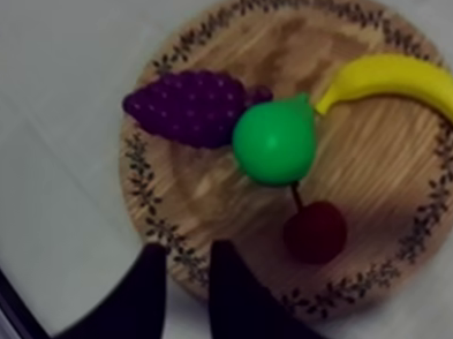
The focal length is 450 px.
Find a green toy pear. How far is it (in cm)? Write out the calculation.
Pixel: (273, 140)
Edge pixels: (265, 103), (287, 184)
Span in pixels = √((287 − 265)² + (184 − 103)²) = 84 px
Physical span ≈ 6.2 cm
Distance from the camera = focal length × physical span ÷ span in pixels = 450 × 6.2 ÷ 84 = 33.2 cm
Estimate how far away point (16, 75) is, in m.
0.479
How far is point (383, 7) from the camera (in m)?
0.379
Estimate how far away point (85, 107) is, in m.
0.438
